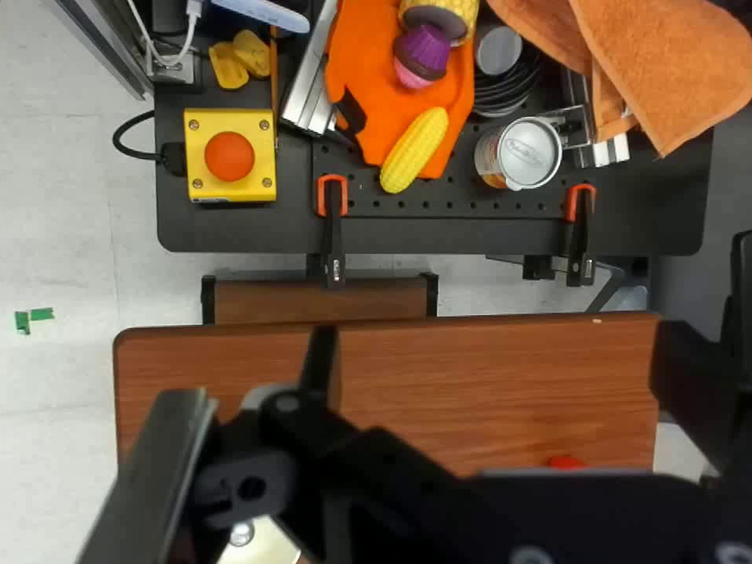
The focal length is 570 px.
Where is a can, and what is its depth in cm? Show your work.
Pixel: (522, 151)
Endpoints: (474, 159), (563, 148)
Size in pixels = √((563 − 474)² + (159 − 148)²) = 90 px
Physical size ≈ 8.5 cm
Distance = focal length × physical size ÷ size in pixels = 570 × 8.5 ÷ 90 = 53.8 cm
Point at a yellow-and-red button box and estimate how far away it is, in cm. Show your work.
Pixel: (232, 157)
Endpoints: (228, 109), (231, 201)
Size in pixels = √((231 − 228)² + (201 − 109)²) = 92 px
Physical size ≈ 8.0 cm
Distance = focal length × physical size ÷ size in pixels = 570 × 8.0 ÷ 92 = 49.6 cm
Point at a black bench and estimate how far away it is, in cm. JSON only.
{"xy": [441, 232], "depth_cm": 59.8}
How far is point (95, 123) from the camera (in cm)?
116.7
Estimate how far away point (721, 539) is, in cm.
7.2
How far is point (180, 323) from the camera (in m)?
1.264
